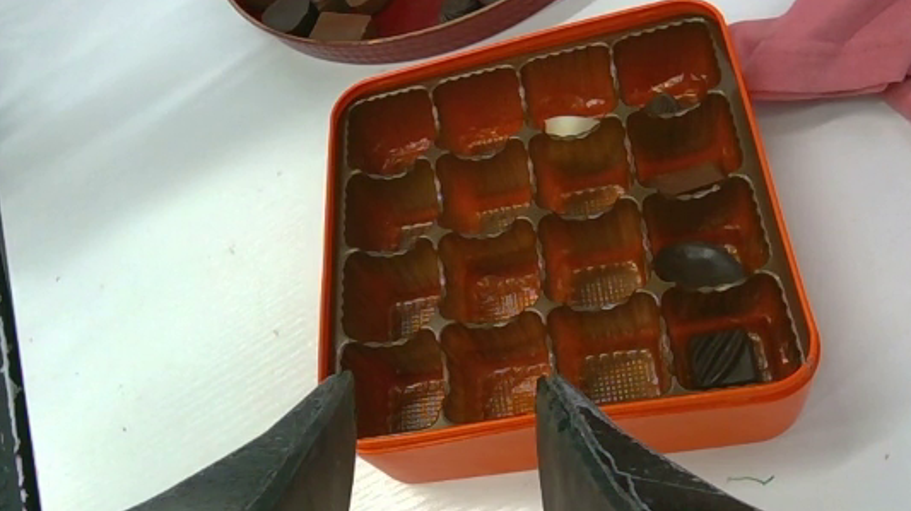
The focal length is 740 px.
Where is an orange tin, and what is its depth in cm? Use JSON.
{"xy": [501, 224], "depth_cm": 34.5}
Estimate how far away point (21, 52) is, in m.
0.57
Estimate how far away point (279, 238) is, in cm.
40.9
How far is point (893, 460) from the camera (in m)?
0.27
